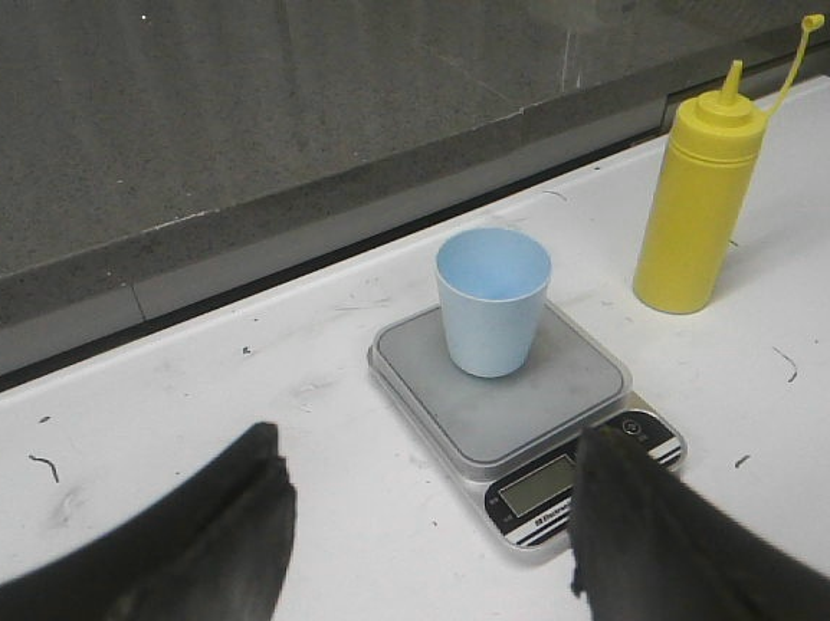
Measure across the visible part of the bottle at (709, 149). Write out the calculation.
Physical span ~ 6.2 cm
Endpoints: (669, 133), (753, 168)
Span in pixels = sqrt((753 - 669)**2 + (168 - 133)**2) = 91 px
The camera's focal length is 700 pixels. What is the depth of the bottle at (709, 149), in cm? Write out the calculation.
Depth = focal length * physical span / span in pixels = 700 * 6.2 / 91 = 47.7 cm
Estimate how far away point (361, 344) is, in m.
0.56
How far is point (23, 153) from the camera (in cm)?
59.9
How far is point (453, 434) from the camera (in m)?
0.45
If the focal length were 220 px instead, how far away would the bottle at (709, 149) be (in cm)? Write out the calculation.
Depth = focal length * physical span / span in pixels = 220 * 6.2 / 91 = 15.0 cm
